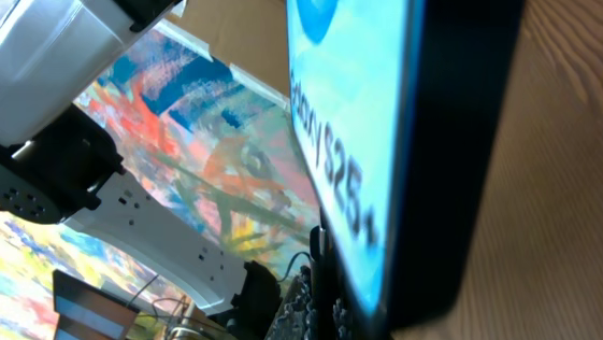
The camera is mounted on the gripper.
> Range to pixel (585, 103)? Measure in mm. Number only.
310
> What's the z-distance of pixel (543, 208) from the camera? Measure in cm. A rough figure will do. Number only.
29
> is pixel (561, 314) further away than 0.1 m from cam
Yep
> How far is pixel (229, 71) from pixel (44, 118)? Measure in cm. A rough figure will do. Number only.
67
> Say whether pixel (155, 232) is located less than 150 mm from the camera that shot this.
Nope
